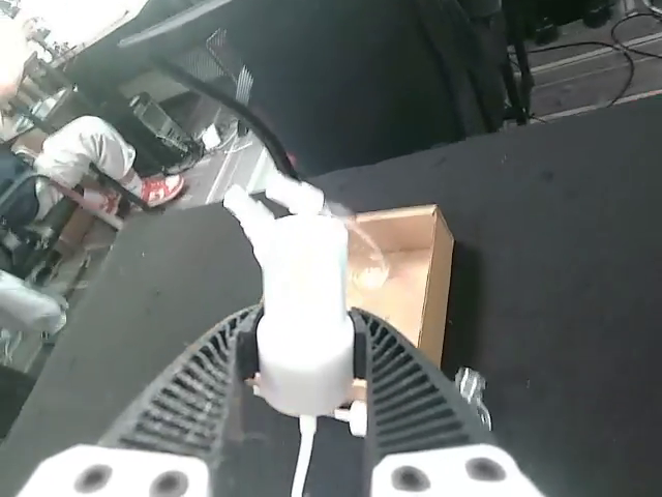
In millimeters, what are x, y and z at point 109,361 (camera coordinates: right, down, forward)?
(-246, 136, 537)

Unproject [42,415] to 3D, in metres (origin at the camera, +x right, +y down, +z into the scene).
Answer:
(-0.330, 0.203, 0.551)

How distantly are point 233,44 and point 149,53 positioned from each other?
0.12 meters

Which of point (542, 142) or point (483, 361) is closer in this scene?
point (483, 361)

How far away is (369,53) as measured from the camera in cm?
61.8

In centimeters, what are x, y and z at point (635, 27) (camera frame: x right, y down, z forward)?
(75.3, -52.1, 113.2)

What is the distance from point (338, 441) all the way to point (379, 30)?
48.6 cm

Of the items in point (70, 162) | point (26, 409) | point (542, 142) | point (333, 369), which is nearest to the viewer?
point (333, 369)

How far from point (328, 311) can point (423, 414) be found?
0.113ft

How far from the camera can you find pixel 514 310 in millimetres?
325

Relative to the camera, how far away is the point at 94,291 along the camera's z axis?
63.5cm

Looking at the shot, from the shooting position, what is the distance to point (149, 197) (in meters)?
2.00

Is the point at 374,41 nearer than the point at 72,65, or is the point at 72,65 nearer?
the point at 374,41

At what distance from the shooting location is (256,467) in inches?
14.45

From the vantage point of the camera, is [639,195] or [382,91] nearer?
[639,195]

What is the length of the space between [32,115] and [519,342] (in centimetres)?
193.3

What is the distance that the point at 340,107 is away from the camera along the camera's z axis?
27.25 inches

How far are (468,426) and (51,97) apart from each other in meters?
2.15

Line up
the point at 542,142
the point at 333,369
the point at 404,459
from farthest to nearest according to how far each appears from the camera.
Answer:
the point at 542,142 > the point at 333,369 > the point at 404,459

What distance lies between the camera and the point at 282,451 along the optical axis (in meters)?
0.36

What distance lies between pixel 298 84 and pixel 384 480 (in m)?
0.65

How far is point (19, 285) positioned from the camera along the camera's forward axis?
1.51 meters

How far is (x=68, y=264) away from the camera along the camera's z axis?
2.10 meters
